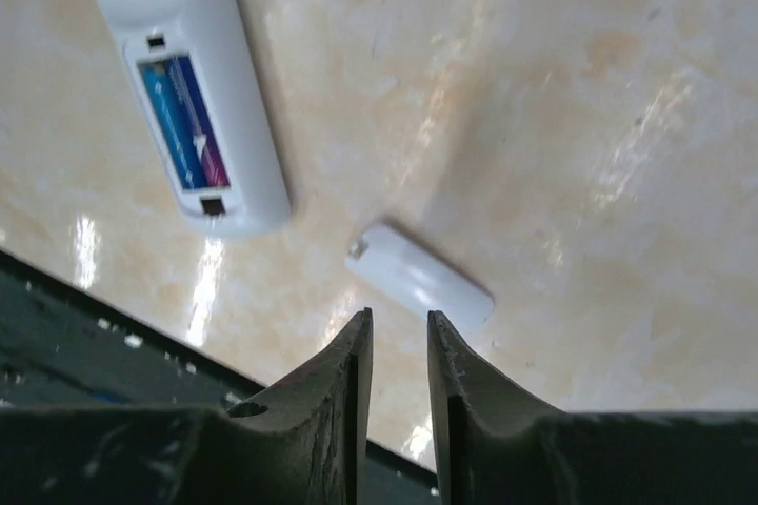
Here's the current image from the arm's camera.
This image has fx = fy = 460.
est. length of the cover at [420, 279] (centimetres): 6.4
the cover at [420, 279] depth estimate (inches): 7.4
